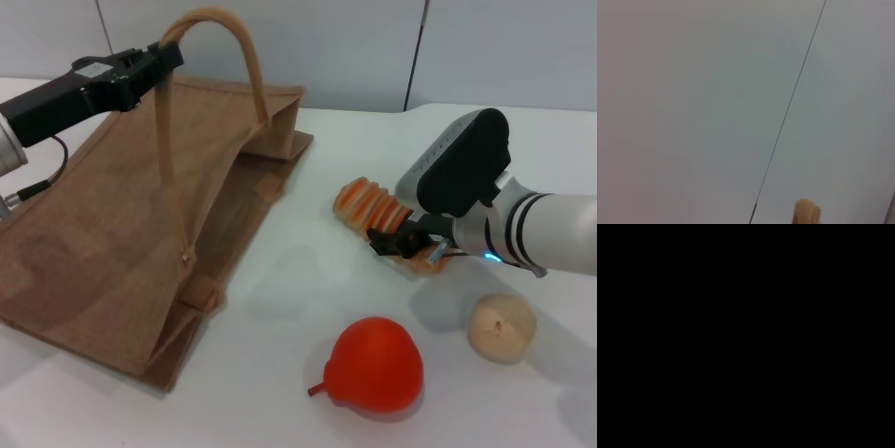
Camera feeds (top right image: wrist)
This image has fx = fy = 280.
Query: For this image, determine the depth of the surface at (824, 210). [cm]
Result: 67.1 centimetres
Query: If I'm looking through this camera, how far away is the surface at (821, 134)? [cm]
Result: 60.3 centimetres
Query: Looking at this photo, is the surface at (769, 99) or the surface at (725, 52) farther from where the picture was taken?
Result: the surface at (769, 99)
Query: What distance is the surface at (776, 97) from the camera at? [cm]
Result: 50.5 centimetres
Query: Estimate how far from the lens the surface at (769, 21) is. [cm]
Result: 45.4 centimetres
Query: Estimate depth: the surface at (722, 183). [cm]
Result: 48.0 centimetres
